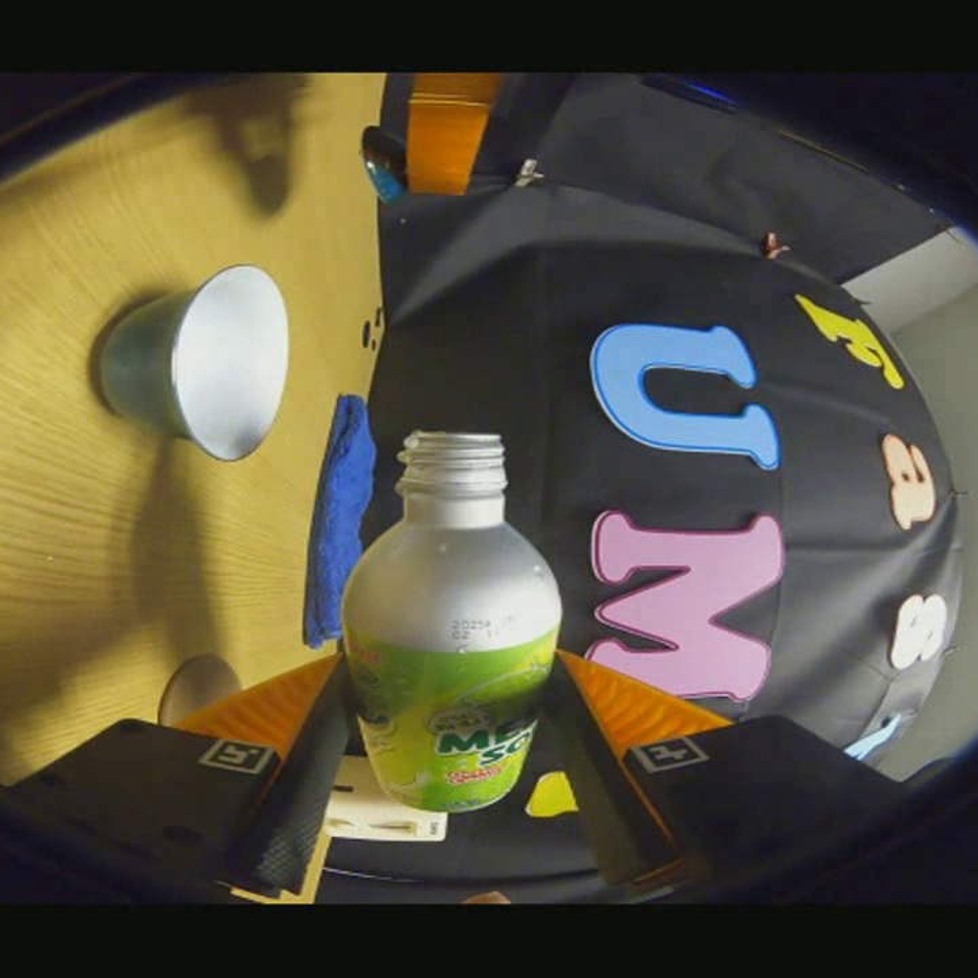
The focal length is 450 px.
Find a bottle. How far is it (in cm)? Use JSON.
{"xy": [454, 592], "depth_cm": 10.6}
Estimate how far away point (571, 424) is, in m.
0.626
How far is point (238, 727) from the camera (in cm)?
9.2
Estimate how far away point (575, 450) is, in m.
0.625
